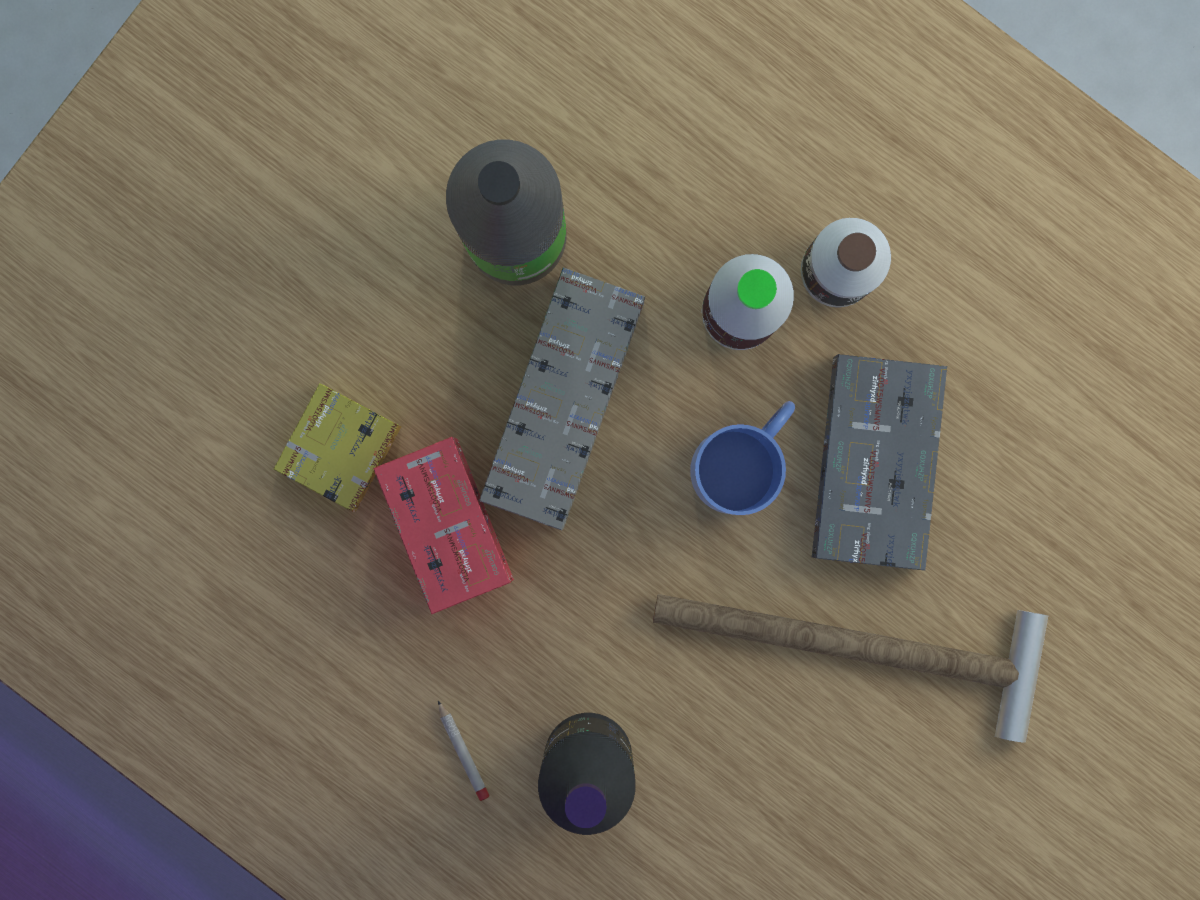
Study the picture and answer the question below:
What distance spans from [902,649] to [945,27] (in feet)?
1.772

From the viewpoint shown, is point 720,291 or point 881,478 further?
point 881,478

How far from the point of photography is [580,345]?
1768 millimetres

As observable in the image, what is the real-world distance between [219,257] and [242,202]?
2.04 inches

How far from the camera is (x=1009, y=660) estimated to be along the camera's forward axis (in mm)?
1818

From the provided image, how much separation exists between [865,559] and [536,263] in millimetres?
376

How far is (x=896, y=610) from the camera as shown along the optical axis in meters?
1.837

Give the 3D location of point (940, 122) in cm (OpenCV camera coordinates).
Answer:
(29.6, -28.4, 184.7)

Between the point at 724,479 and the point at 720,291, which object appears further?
the point at 724,479

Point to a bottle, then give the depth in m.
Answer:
(845, 262), 1.703 m

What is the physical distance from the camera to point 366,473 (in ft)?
5.949

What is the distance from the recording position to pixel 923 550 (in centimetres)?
180.0

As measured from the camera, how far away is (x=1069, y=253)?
1844 millimetres

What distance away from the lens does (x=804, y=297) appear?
184.4cm

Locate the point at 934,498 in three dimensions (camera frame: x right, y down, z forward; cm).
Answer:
(28.9, 4.2, 184.0)

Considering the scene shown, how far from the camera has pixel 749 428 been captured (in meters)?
1.743
